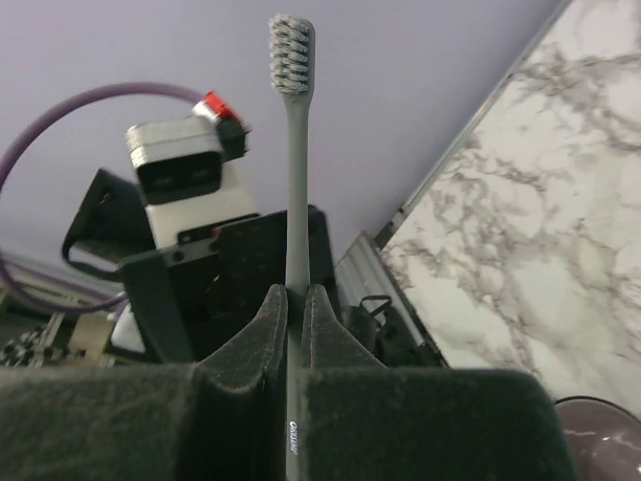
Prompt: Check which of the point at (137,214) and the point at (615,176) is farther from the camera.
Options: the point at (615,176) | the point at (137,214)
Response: the point at (615,176)

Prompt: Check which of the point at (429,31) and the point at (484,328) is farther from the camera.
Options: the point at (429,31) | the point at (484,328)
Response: the point at (429,31)

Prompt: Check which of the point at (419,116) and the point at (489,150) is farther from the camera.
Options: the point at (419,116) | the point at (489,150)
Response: the point at (419,116)

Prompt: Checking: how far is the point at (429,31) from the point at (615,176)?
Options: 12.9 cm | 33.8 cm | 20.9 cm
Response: 33.8 cm

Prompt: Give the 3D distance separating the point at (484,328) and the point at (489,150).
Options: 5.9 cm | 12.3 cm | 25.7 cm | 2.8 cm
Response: 25.7 cm

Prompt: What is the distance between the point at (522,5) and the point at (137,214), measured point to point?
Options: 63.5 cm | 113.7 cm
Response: 63.5 cm

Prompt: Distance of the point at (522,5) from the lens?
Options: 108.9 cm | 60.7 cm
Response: 60.7 cm

